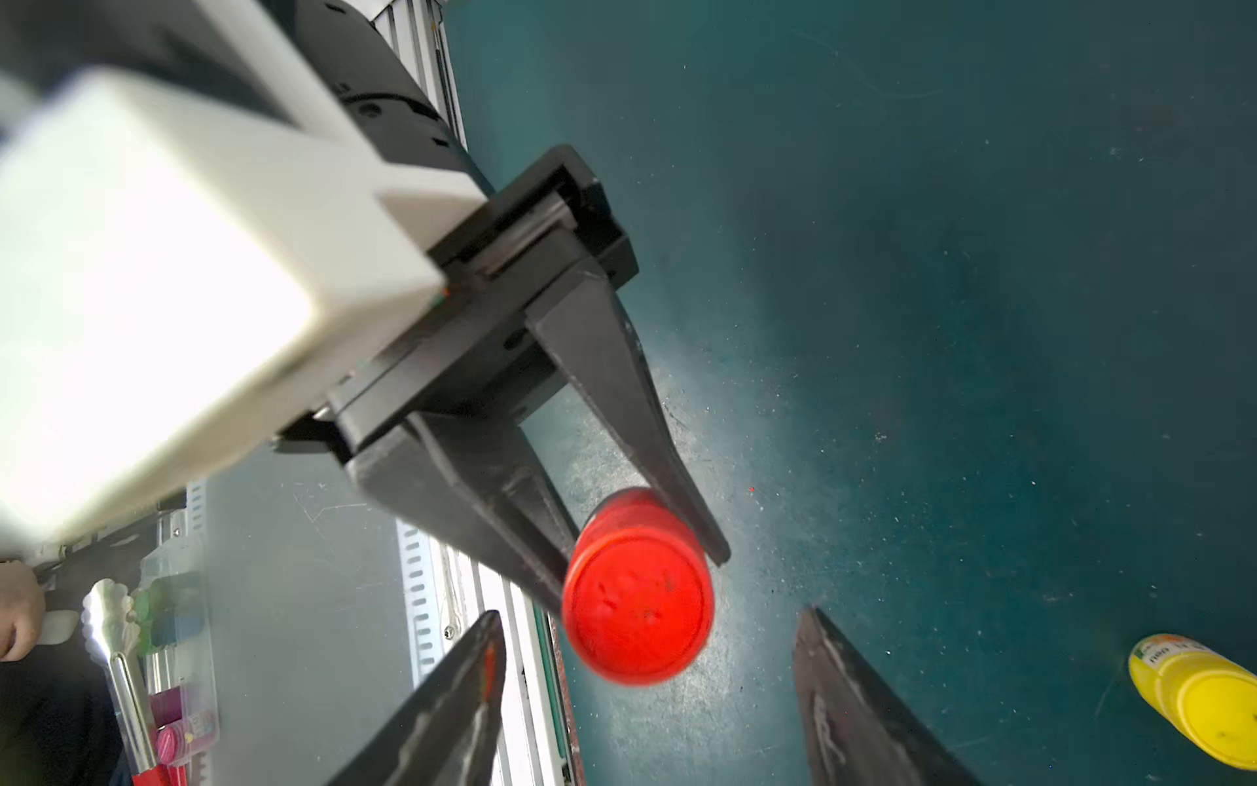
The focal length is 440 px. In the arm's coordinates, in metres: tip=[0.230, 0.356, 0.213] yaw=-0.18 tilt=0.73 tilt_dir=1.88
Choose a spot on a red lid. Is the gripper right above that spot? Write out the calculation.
Red lid: pixel (636, 606)
Going straight down, the gripper lands at: (641, 635)
Gap right in the image ≈ 0.003 m
Gap up in the image ≈ 0.009 m
Image right, in the arm's axes = (cos(yaw), sin(yaw)) = (cos(-0.18), sin(-0.18)) = (0.984, -0.179)
Image up, in the arm's axes = (-sin(yaw), cos(yaw)) = (0.179, 0.984)
Move = gap right × image right + gap up × image up = 0.003 × (0.984, -0.179) + 0.009 × (0.179, 0.984) = (0.005, 0.008) m
New position = tip + move = (0.230, 0.356) + (0.005, 0.008) = (0.235, 0.364) m
Distance to move = √(0.005² + 0.008²) = 0.009 m
Lined up (within 0.02 m)? 0.009 < 0.02, so yes
